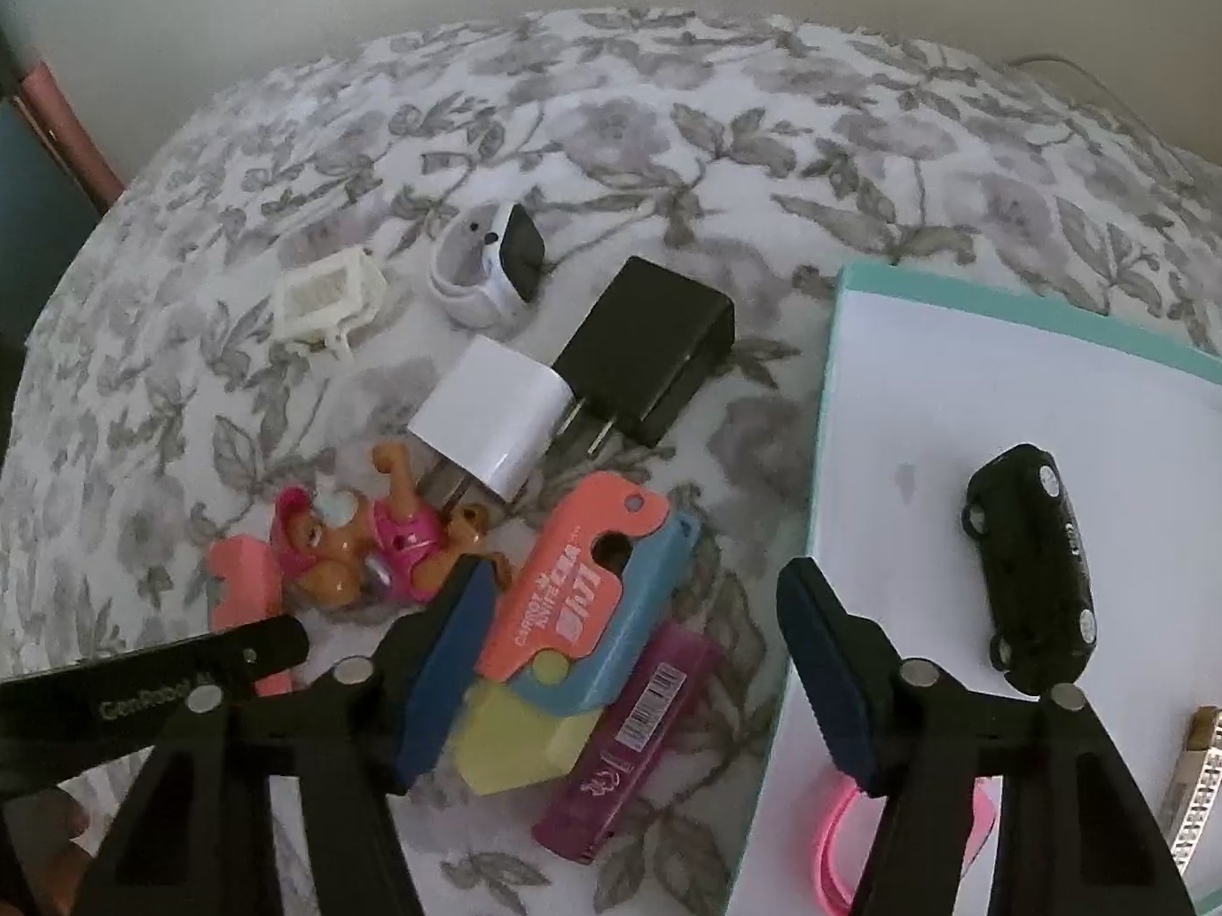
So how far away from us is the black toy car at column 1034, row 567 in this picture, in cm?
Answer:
approximately 12.1 centimetres
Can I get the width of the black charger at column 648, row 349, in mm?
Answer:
approximately 43 millimetres
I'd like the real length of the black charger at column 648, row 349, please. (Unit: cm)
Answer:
approximately 7.3 centimetres
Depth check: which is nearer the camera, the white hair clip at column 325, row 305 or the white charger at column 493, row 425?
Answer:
the white charger
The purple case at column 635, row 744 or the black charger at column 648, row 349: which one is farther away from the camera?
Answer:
the black charger
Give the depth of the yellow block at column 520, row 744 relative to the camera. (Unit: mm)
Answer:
approximately 133 millimetres
